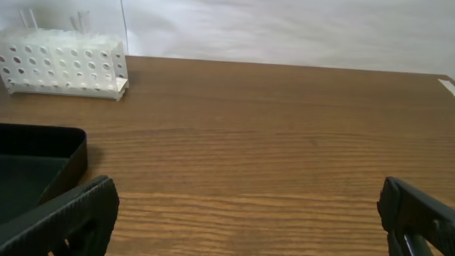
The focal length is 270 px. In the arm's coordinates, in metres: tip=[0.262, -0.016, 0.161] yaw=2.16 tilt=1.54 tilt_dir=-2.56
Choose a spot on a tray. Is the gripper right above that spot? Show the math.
Tray: pixel (28, 160)
Spot straight below the gripper: below the picture
Error right in the picture ~ -0.256 m
Error up in the picture ~ 0.178 m
Picture right, in the arm's axes = (cos(yaw), sin(yaw)) = (cos(2.16), sin(2.16)) = (-0.556, 0.831)
Picture up, in the arm's axes = (-sin(yaw), cos(yaw)) = (-0.831, -0.556)
Move = error right * picture right + error up * picture up = -0.256 * (-0.556, 0.831) + 0.178 * (-0.831, -0.556) = (-0.006, -0.312) m
Target = tip + move = (0.262, -0.016) + (-0.006, -0.312) = (0.256, -0.328) m
Distance to move = sqrt((-0.006)**2 + (-0.312)**2) = 0.312 m
Lined up (within 0.02 m)? 0.312 >= 0.02, so no
